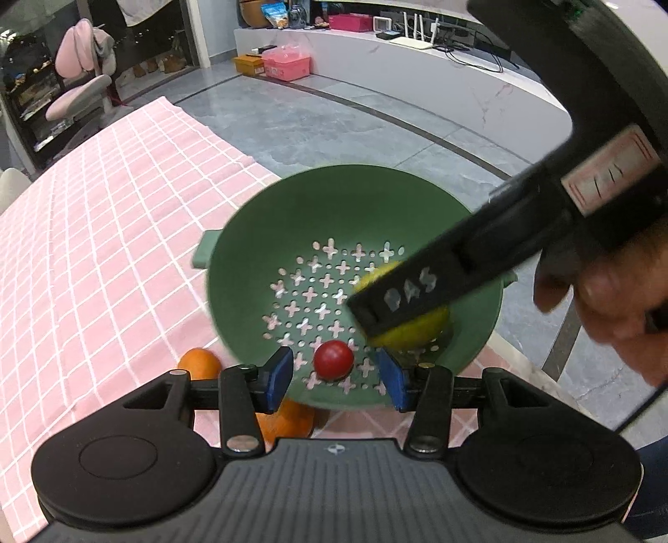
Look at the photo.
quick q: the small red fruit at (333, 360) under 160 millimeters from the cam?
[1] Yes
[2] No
2
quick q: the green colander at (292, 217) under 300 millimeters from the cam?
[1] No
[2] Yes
2
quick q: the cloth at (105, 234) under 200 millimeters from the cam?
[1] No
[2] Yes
1
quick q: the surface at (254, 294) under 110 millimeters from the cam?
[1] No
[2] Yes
1
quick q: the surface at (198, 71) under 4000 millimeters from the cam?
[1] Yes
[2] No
1
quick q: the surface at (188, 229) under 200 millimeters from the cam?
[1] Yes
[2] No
2
